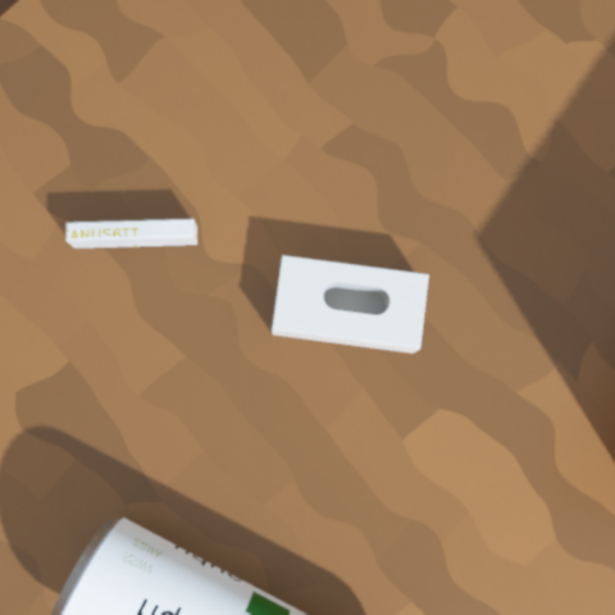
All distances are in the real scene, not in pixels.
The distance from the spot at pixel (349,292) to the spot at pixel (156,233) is 3.4 inches.
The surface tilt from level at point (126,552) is 46 degrees.
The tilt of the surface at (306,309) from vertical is 90 degrees.
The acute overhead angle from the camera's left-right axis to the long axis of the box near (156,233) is 2 degrees.
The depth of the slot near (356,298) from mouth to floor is 0.6 inches.
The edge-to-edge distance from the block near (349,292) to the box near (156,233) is 1.5 inches.
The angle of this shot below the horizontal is 82 degrees.
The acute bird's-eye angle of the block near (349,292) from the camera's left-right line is 7 degrees.
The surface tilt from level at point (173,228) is 1 degree.
